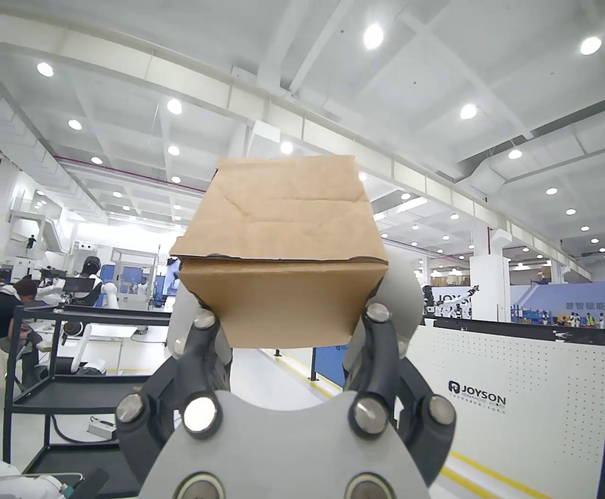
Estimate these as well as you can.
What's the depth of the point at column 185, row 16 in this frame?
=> 3.1 m
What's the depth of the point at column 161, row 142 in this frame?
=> 4.7 m
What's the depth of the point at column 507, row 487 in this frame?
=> 1.4 m
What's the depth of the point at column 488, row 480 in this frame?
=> 1.5 m
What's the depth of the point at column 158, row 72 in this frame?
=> 3.2 m
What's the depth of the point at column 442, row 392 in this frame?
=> 1.8 m
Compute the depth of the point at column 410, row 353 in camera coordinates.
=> 2.1 m
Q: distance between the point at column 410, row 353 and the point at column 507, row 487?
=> 1.1 m
